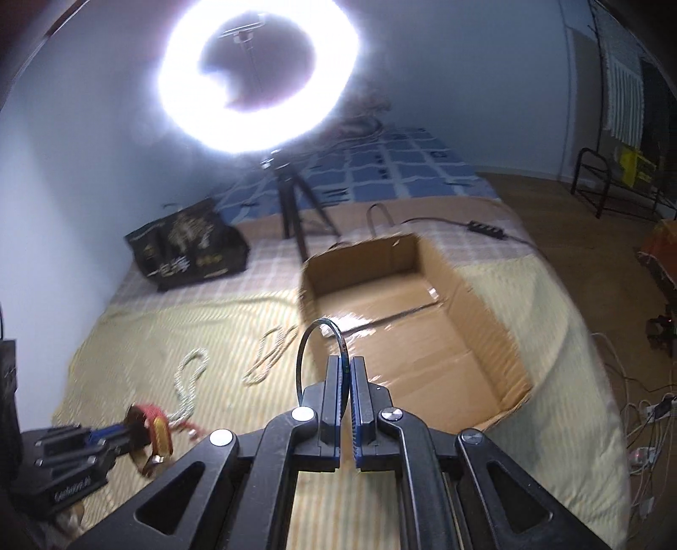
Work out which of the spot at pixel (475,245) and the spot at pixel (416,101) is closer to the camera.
the spot at pixel (475,245)
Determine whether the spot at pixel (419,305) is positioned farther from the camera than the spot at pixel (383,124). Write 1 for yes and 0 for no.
0
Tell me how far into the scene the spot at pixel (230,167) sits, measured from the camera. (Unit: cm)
~104.6 cm
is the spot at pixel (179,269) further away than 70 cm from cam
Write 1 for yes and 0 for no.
0
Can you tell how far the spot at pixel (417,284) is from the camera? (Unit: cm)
~35.0 cm
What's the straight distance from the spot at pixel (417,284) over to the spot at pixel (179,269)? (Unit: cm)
~42.6 cm
